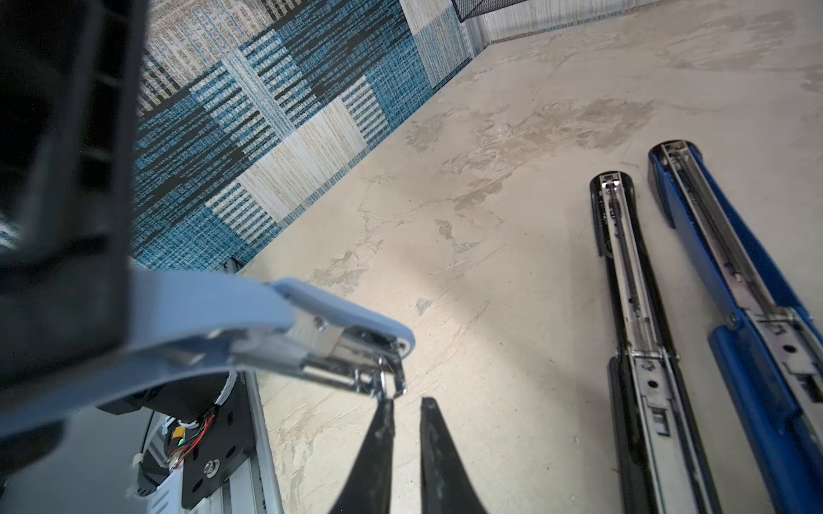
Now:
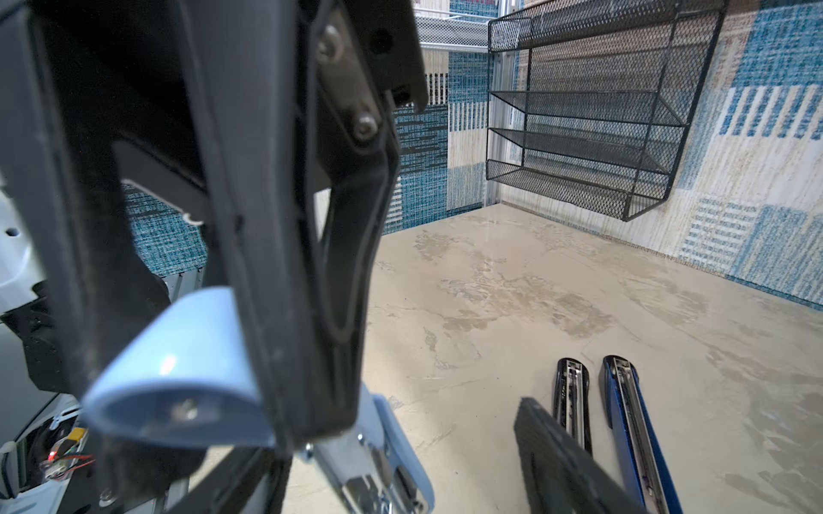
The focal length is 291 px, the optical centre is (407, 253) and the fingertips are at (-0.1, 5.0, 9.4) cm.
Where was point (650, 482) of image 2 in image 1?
[736, 267]
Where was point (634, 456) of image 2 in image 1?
[708, 247]
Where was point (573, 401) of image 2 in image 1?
[617, 219]
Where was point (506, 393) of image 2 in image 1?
[538, 245]
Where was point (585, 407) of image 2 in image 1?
[634, 218]
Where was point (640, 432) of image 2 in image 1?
[714, 216]
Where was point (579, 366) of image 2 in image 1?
[617, 175]
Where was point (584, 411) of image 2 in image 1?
[632, 223]
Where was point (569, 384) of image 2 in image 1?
[608, 202]
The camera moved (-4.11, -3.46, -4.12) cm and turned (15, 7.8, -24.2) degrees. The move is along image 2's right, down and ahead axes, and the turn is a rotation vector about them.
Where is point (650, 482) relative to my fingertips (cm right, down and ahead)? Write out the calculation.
Same point in image 1: (736, 267)
Lens distortion: small, but non-square pixels can throw off triangulation
Estimated depth ≈ 20.0 cm
Right of the camera ≈ 16.8 cm
Down from the camera ≈ 14.9 cm
From the fingertips = (right, down, depth) - fingertips = (16.8, 14.9, 20.0) - (-0.1, 5.0, 9.4) = (16.9, 9.9, 10.6) cm
Between the fingers? no
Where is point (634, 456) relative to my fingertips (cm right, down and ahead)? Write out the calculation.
Same point in image 1: (708, 247)
Lens distortion: small, but non-square pixels can throw off triangulation
Estimated depth ≈ 21.5 cm
Right of the camera ≈ 16.9 cm
Down from the camera ≈ 14.2 cm
From the fingertips = (right, down, depth) - fingertips = (16.9, 14.2, 21.5) - (-0.1, 5.0, 9.4) = (17.0, 9.2, 12.1) cm
Between the fingers? no
